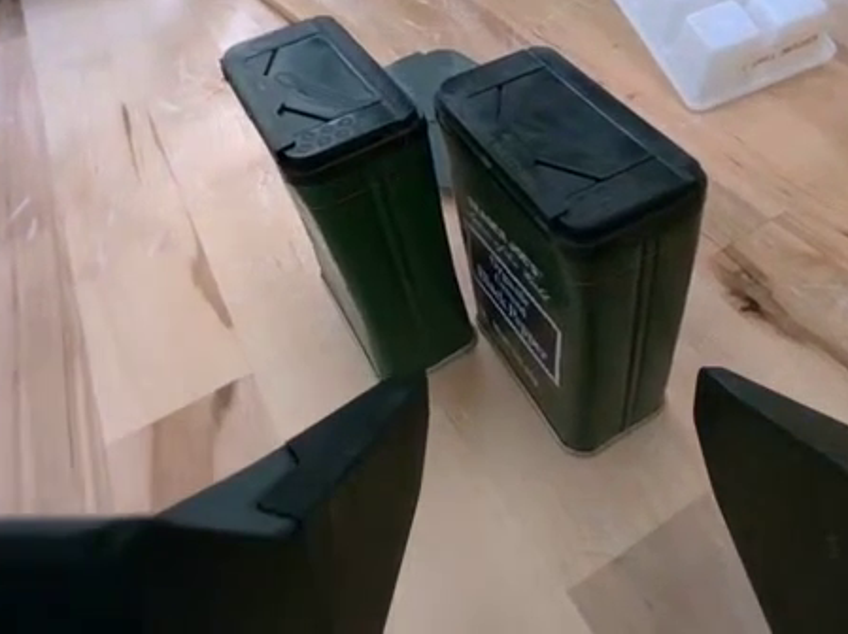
Robot, how far forward along the gripper's pointing direction is the white ice tray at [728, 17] from your fingertips? Tell me briefly.
Answer:
Looks like 16.4 centimeters.
In the hand cam, gripper up or down to aim squarely at the white ice tray? Use a full sentence.
Answer:
Shift up, then it points at the white ice tray.
Lateral offset, tool tip to the white ice tray? Tell me briefly.
Answer:
Estimate: 7.3 centimeters to the right.
